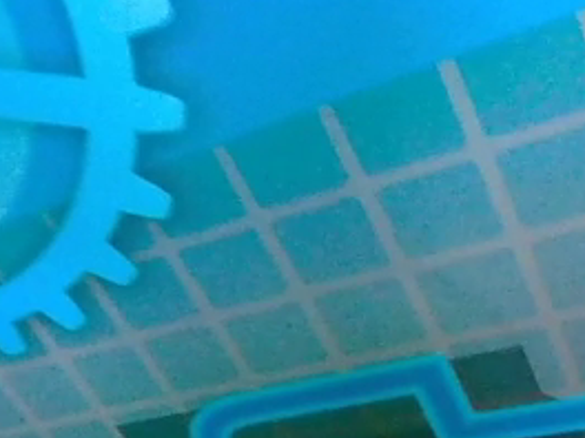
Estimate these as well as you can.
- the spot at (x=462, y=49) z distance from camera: 26.0 centimeters.
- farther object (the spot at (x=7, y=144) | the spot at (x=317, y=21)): The spot at (x=7, y=144).
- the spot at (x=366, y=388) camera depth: 34.0 centimeters.
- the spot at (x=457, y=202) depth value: 28.8 centimeters.
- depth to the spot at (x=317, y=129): 28.1 centimeters.
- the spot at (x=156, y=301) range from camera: 33.2 centimeters.
